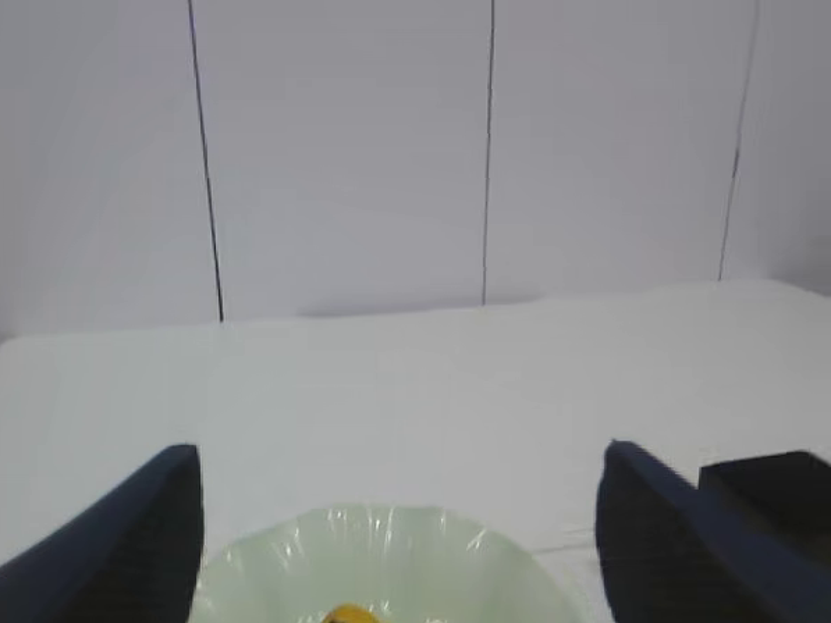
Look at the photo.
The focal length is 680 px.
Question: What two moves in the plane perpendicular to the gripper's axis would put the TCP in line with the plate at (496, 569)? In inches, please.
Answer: 2.4 in right; 8.6 in down

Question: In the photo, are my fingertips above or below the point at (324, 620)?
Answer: above

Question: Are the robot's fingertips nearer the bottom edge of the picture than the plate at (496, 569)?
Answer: no

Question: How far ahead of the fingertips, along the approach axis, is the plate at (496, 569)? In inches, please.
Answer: approximately 8.9 in

